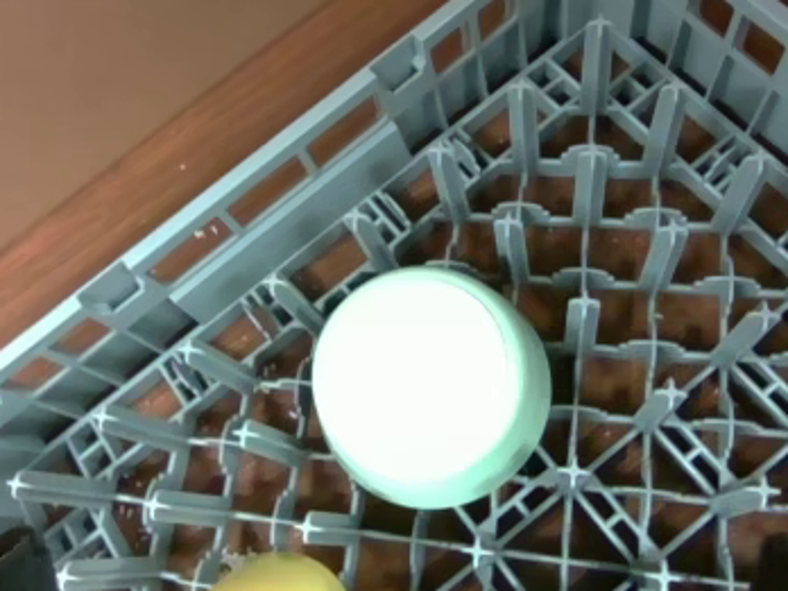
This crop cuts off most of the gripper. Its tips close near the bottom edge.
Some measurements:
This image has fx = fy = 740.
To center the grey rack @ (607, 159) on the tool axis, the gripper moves 0.112 meters to the right and 0.030 meters down.
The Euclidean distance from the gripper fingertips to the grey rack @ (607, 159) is 0.355 meters.
